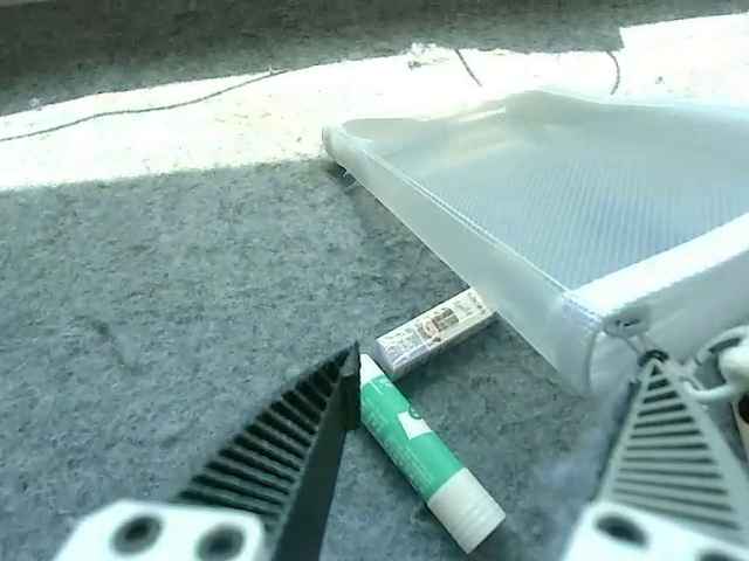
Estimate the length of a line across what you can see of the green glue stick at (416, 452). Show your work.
True size ≈ 1.9 cm
Edges: (398, 468), (437, 435)
Size in pixels = √((437 - 398)² + (468 - 435)²) = 51 px
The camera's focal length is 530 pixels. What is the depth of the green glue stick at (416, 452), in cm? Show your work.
Depth = focal length × true size / size in pixels = 530 × 1.9 / 51 = 19.7 cm
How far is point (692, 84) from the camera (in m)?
0.333
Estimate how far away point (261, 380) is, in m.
0.228
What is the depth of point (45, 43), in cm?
37.1
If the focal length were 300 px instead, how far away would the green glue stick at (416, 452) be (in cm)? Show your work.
Depth = focal length × true size / size in pixels = 300 × 1.9 / 51 = 11.2 cm
